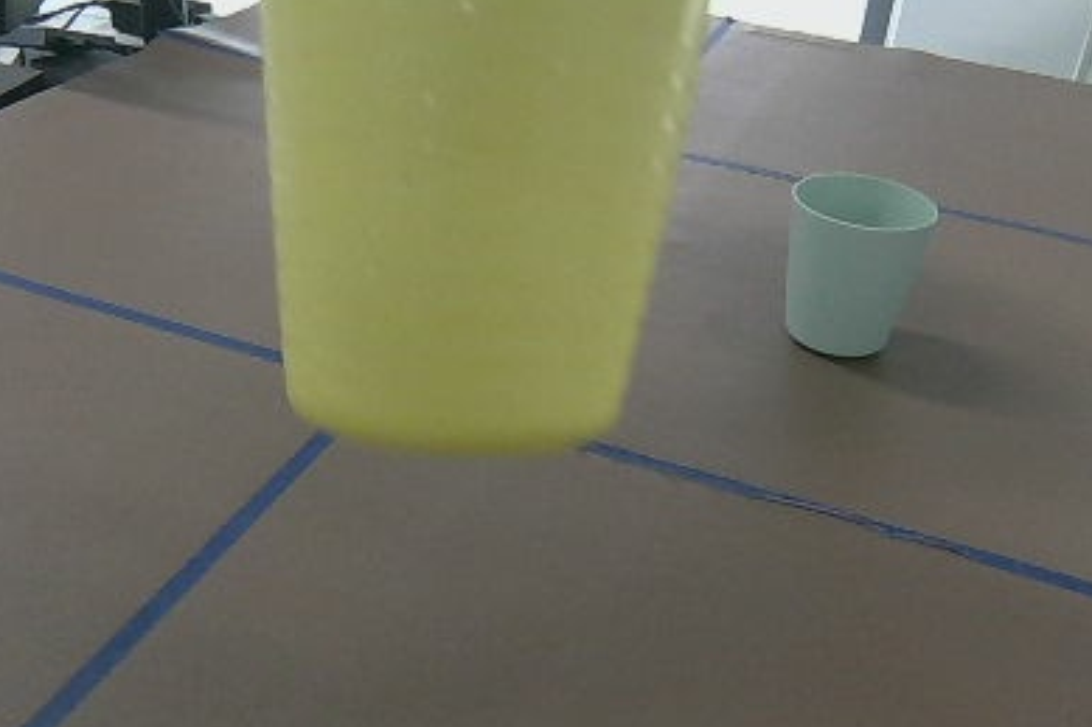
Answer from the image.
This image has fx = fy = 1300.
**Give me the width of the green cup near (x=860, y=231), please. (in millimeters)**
67 mm

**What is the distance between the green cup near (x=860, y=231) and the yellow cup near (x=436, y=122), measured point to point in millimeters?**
486 mm

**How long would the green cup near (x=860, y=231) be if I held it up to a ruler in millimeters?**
104 mm

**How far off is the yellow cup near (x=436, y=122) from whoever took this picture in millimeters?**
227 mm

